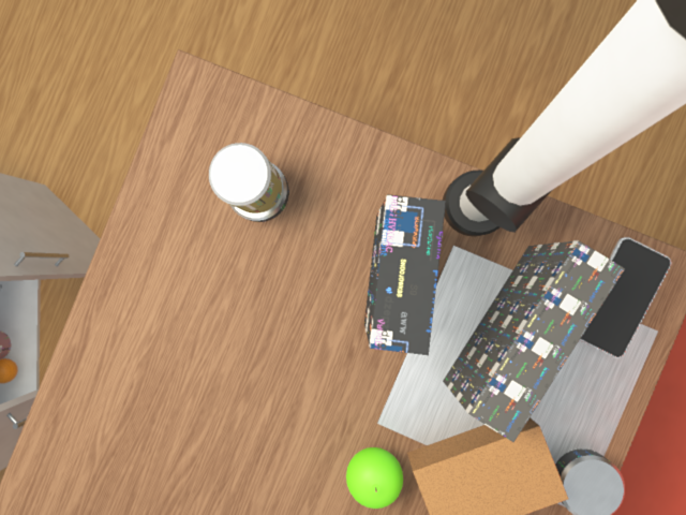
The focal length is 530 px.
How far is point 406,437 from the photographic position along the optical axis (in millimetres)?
753

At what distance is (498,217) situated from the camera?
1.857ft

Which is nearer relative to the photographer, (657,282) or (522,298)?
(522,298)

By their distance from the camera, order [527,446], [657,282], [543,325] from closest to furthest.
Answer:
[543,325] → [527,446] → [657,282]

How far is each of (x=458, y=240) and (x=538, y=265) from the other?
126 millimetres

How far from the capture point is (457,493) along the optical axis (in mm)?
679

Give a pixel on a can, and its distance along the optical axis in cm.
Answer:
[591,483], 71.1 cm

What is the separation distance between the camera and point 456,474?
679mm

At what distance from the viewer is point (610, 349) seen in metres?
0.740

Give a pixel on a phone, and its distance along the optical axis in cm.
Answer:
[627,297], 74.0 cm

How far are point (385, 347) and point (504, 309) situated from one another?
0.224m

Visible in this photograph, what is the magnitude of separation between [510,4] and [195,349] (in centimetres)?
139.7

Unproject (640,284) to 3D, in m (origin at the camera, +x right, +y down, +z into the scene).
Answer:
(0.403, 0.037, 0.740)

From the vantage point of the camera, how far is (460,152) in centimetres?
158.3

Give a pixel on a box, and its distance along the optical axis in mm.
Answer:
[488,473], 679 mm

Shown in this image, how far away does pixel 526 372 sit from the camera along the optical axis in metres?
0.585

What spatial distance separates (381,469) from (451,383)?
14.4cm

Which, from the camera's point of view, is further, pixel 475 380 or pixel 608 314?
pixel 608 314

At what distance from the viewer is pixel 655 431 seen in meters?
1.238

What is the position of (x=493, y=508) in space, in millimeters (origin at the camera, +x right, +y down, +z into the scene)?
(189, 315, 678)
